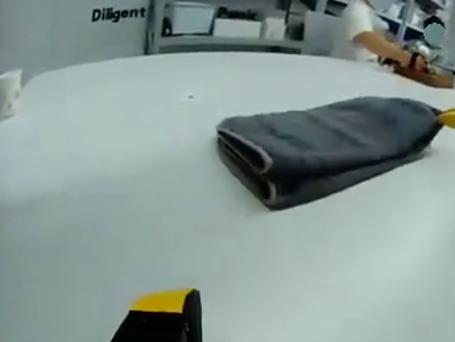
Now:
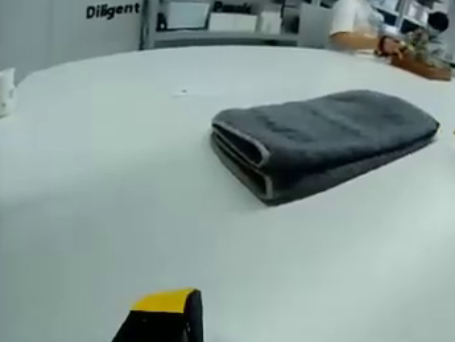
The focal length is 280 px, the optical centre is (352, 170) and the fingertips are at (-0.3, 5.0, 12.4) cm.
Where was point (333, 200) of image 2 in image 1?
[335, 205]
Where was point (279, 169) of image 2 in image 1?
[282, 175]
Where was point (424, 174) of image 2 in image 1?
[424, 182]
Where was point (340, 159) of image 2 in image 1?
[341, 166]
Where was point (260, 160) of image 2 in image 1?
[263, 167]
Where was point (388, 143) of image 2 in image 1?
[388, 151]
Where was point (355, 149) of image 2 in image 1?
[355, 157]
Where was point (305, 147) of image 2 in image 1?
[306, 154]
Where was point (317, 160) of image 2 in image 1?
[318, 167]
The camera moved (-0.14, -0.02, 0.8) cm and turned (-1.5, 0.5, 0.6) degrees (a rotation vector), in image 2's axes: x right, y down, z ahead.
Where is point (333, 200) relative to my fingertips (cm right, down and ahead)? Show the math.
Same point in image 1: (335, 205)
Lens distortion: small
Without the rotation = (335, 205) rotated by (1.5, -0.5, -0.6) degrees = (333, 198)
Shift in y = 198 - 200 = -2 px, too small to triangulate
Depth by eye ≈ 26.6 cm
Right of the camera = (x - centre x) * depth / focal length = (333 - 352) * 26.6 / 280 = -1.8 cm
Down from the camera = (y - centre y) * depth / focal length = (200 - 170) * 26.6 / 280 = 2.9 cm
From the fingertips = (right, down, depth) - fingertips = (-1.8, 2.9, 26.6) - (-0.3, 5.0, 12.4) = (-1.5, -2.1, 14.2) cm
Would closing now pinch that exact spot? no
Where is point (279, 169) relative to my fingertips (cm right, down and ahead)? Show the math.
Same point in image 1: (282, 175)
Lens distortion: small
Without the rotation = (282, 175) rotated by (1.5, -0.5, -0.6) degrees = (279, 168)
Shift in y = 168 - 169 = -1 px, too small to triangulate
Depth by eye ≈ 23.7 cm
Right of the camera ≈ -6.3 cm
Down from the camera ≈ -0.2 cm
From the fingertips = (right, down, depth) - fingertips = (-6.3, -0.2, 23.7) - (-0.3, 5.0, 12.4) = (-6.0, -5.2, 11.3) cm
Would closing now pinch that exact spot? no
